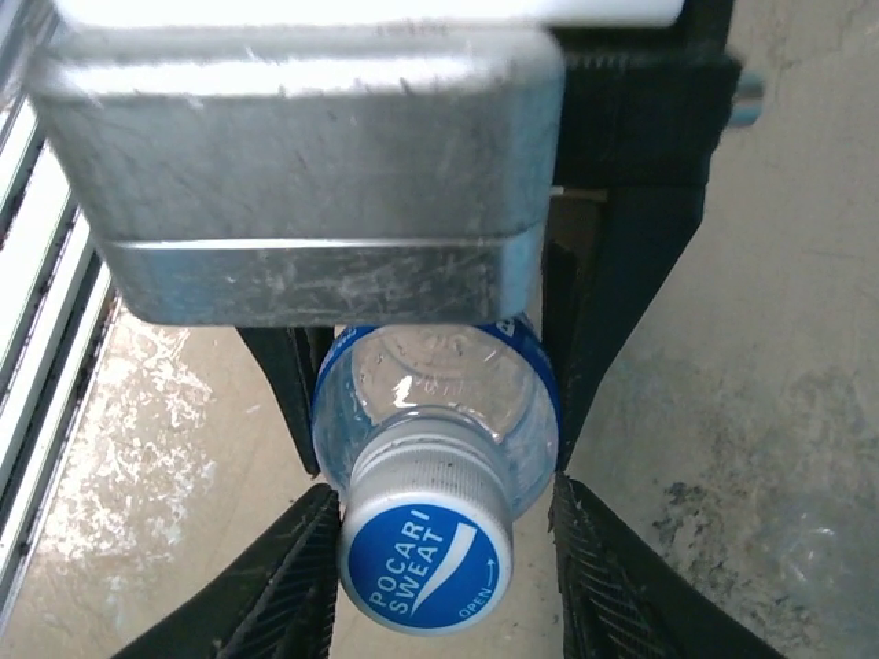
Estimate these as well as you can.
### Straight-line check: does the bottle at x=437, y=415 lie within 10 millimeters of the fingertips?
No.

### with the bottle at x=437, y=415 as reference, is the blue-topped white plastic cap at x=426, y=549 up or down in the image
down

